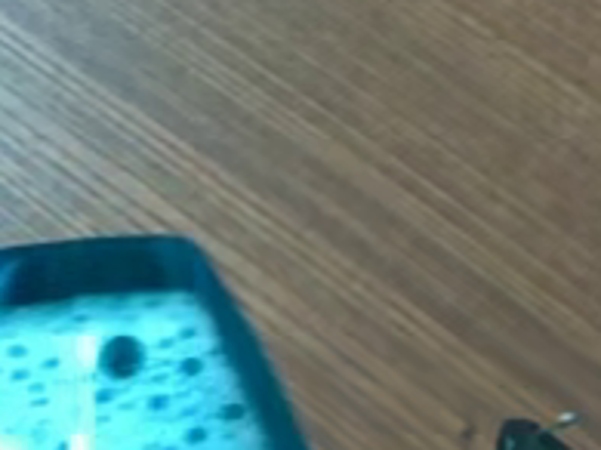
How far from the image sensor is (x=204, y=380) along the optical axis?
0.270 feet

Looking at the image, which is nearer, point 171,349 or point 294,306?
point 171,349

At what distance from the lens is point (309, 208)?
0.22 m

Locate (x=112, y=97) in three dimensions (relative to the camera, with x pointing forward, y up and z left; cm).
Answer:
(21.9, 2.8, 4.2)

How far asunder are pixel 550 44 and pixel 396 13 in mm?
37

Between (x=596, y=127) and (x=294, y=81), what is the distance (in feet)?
0.23

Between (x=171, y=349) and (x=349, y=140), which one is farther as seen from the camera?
(x=349, y=140)

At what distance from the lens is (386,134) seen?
0.743 ft

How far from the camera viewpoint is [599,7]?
0.799 ft

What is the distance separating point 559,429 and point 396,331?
37mm

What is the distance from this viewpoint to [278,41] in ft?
0.75

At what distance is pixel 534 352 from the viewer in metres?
0.22

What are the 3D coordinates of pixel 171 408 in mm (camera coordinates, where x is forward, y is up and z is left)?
(79, -14, 10)

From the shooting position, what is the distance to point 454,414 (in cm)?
21.2

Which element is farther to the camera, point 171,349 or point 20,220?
point 20,220

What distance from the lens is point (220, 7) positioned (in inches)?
9.01

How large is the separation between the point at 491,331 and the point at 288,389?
4.5 cm

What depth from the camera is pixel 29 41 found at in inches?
8.64

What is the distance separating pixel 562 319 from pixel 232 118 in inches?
3.20

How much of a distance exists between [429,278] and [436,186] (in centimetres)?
2.1

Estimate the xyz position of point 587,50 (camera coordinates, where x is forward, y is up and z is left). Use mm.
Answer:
(240, 41, -66)
